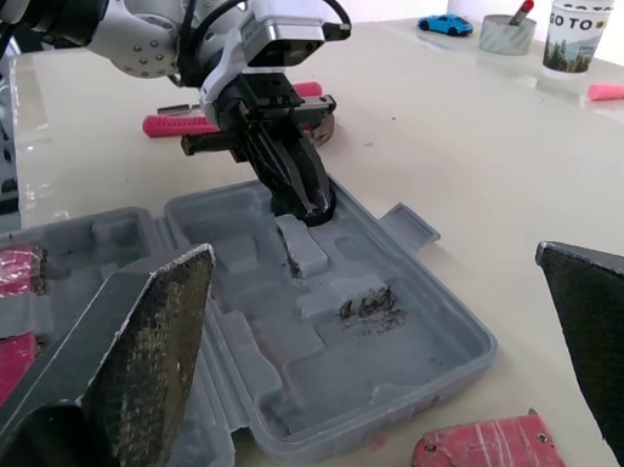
Along the viewing direction, how far away is point [361, 231]? [cm]
30.9 cm.
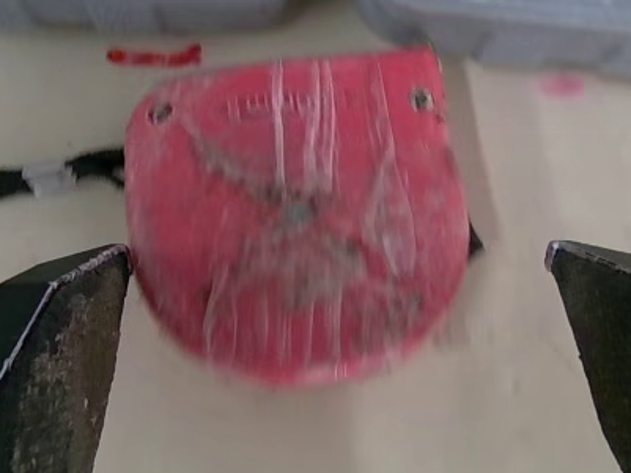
Along the viewing direction, how far away is point [208, 16]? [cm]
12.0 cm.
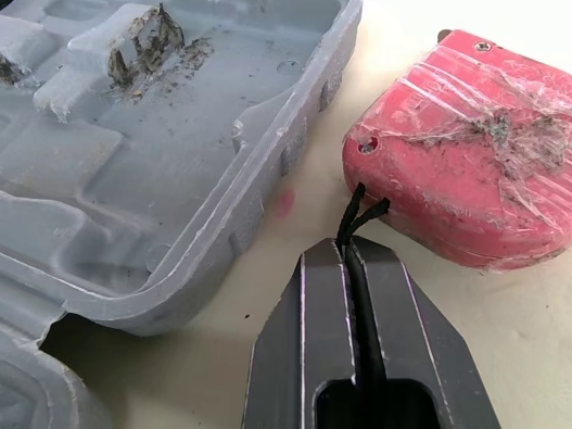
Along the viewing direction, how far away is point [401, 162]? [cm]
9.5 cm.
